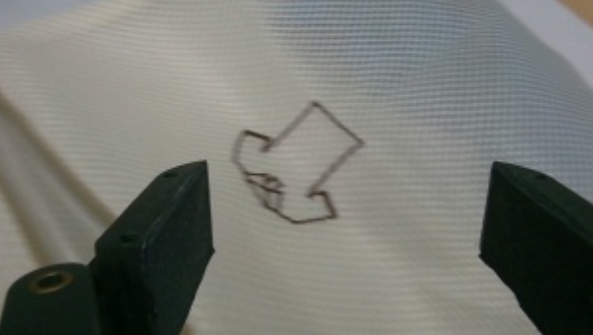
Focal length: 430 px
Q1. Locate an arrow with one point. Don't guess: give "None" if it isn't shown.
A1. x=296, y=162

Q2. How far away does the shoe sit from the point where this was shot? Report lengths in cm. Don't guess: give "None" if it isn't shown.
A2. None

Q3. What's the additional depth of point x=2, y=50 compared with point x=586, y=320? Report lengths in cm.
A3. 14.2 centimetres.

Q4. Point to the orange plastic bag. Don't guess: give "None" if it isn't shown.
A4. None

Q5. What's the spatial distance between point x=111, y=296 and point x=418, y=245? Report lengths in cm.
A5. 15.4 centimetres.

